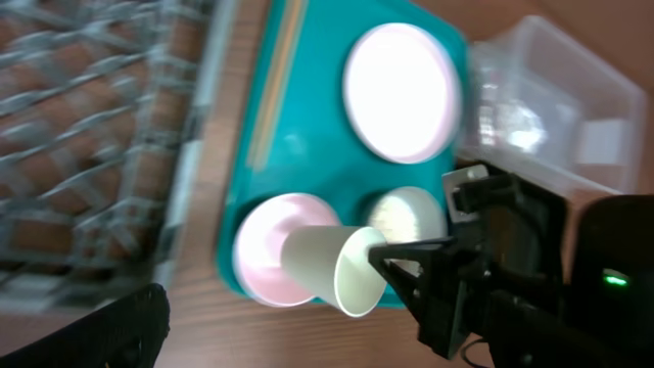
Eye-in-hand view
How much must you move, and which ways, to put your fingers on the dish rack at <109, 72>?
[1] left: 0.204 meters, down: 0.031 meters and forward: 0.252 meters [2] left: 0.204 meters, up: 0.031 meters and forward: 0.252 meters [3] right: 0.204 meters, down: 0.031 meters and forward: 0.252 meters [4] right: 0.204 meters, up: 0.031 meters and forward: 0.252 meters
2
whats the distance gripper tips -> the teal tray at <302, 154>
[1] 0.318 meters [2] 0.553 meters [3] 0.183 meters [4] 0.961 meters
1
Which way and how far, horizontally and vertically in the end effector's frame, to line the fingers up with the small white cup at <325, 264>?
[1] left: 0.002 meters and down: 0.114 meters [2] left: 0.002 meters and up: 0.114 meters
1
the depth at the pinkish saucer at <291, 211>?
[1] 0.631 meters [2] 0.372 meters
2
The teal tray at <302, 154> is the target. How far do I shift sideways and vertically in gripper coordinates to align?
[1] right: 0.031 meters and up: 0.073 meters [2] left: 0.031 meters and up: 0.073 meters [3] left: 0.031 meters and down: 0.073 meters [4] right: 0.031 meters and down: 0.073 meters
3
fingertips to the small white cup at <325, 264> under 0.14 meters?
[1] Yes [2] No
2
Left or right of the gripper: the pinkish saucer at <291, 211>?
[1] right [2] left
2
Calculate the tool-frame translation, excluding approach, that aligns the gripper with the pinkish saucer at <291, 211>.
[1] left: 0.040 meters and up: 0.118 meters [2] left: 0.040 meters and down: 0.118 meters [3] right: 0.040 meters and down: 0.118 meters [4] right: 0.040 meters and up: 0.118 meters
2
